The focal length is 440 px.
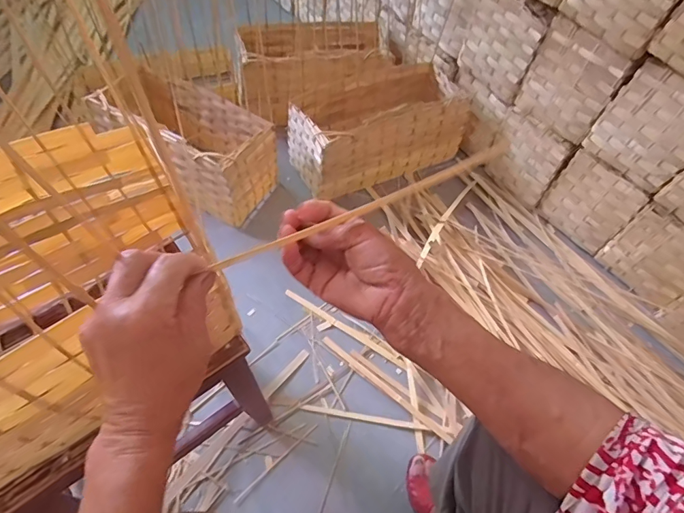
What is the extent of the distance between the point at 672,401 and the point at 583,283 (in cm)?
29.0

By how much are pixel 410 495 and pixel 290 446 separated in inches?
9.08

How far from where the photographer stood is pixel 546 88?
3.260ft

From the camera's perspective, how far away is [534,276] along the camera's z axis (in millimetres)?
1001

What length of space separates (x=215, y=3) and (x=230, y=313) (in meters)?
2.03

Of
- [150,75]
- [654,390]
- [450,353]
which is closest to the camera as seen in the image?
[450,353]

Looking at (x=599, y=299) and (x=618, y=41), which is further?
(x=599, y=299)

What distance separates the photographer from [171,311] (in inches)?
11.53

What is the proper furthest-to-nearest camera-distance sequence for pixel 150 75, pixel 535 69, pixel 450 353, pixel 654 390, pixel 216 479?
1. pixel 150 75
2. pixel 535 69
3. pixel 654 390
4. pixel 216 479
5. pixel 450 353

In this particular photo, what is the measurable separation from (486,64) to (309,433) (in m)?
0.94

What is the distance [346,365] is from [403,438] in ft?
0.57

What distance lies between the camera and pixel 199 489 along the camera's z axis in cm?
79.3

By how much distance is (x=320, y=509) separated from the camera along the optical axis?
0.78 meters

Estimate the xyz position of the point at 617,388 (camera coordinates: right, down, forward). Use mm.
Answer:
(558, 269, 896)

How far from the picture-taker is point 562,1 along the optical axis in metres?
0.88

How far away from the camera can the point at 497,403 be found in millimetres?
328

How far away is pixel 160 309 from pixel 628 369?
0.98 m

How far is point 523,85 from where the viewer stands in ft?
3.38

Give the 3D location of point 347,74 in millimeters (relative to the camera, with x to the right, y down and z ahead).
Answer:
(14, -482, 1163)

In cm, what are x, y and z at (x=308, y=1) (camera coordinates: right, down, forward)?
(-11.6, -88.4, 151.7)

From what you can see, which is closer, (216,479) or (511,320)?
(216,479)

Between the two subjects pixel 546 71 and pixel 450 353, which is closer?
pixel 450 353

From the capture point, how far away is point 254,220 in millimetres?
1075
